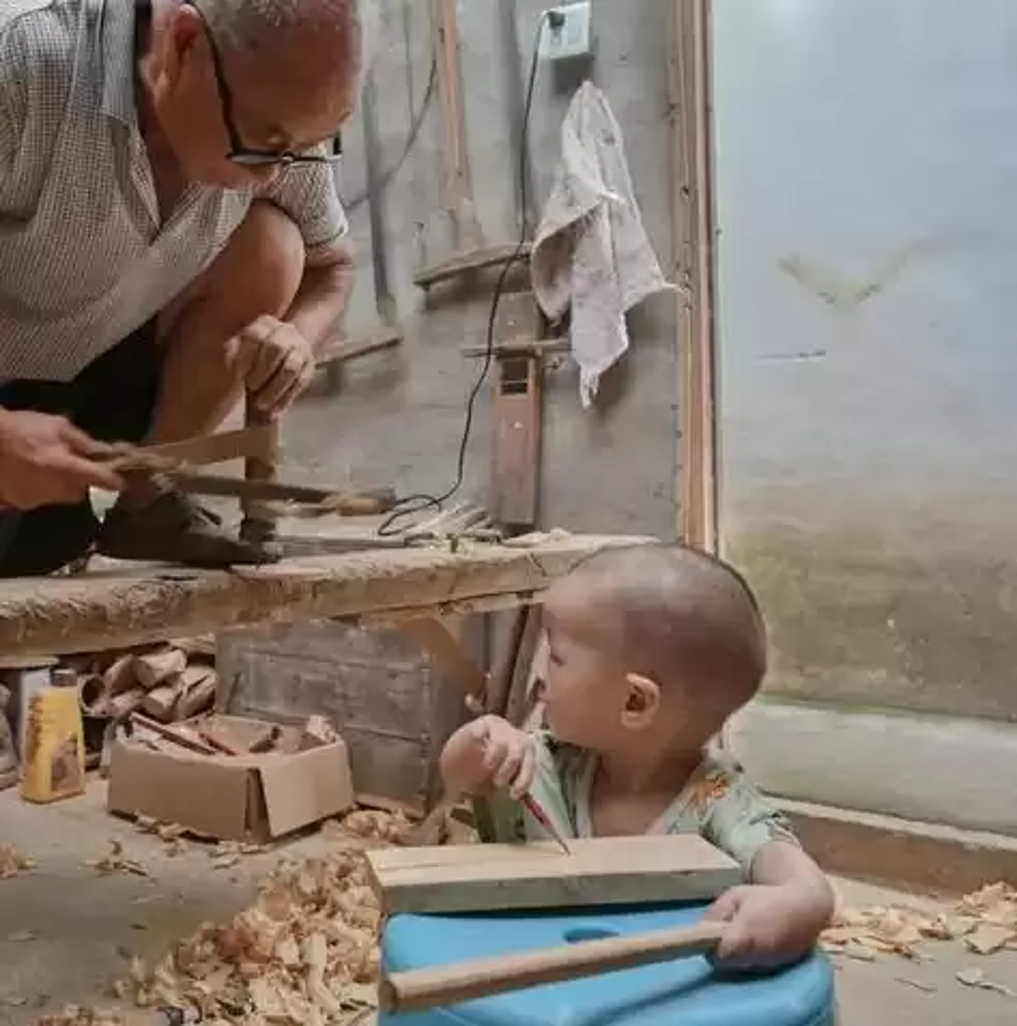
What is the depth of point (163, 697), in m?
2.77
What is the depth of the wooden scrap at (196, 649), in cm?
298.0
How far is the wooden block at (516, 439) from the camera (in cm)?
260.7
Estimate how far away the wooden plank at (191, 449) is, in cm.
137.6
